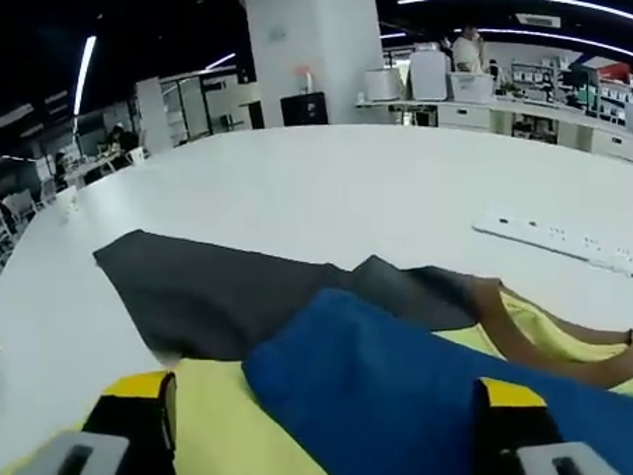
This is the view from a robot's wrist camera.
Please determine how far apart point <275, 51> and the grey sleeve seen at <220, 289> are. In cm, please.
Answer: roughly 288.7 centimeters
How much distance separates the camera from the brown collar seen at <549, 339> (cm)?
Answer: roughly 12.4 centimeters
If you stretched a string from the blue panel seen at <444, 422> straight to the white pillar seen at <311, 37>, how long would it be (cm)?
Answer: roughly 274.9 centimeters
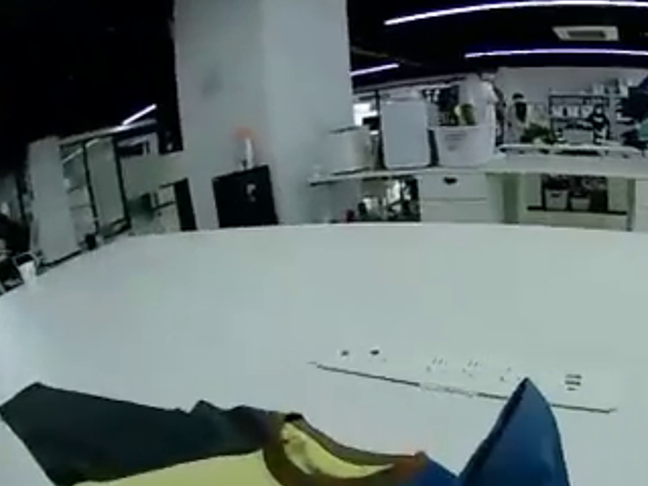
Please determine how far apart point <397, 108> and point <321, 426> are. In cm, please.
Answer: roughly 221.7 centimeters
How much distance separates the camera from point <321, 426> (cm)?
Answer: roughly 32.4 centimeters
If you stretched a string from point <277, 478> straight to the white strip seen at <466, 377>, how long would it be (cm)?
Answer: roughly 18.8 centimeters
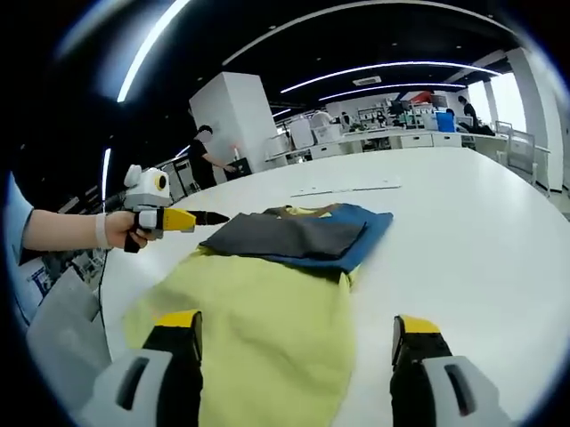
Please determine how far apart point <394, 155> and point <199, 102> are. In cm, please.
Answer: roughly 323.6 centimeters
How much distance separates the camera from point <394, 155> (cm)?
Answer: roughly 68.7 centimeters
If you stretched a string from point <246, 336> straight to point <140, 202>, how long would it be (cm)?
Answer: roughly 24.4 centimeters
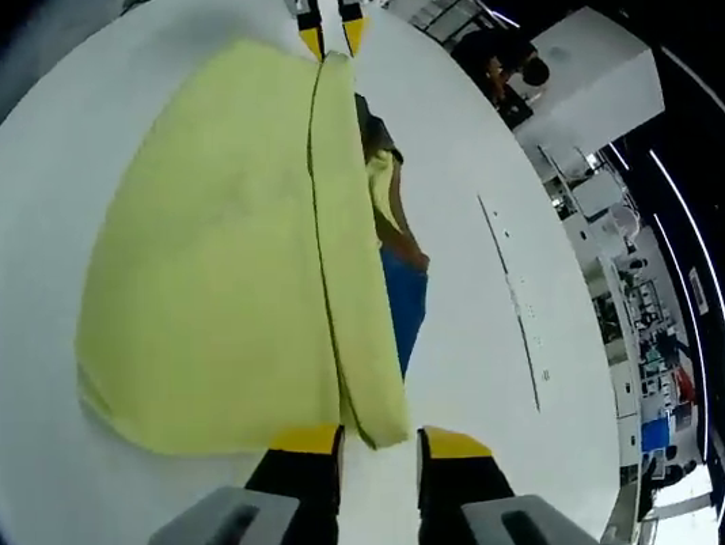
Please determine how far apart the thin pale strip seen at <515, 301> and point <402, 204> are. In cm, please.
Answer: roughly 18.1 centimeters
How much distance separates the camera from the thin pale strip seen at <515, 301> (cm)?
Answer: roughly 30.2 centimeters
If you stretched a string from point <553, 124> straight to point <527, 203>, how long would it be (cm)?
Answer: roughly 226.7 centimeters
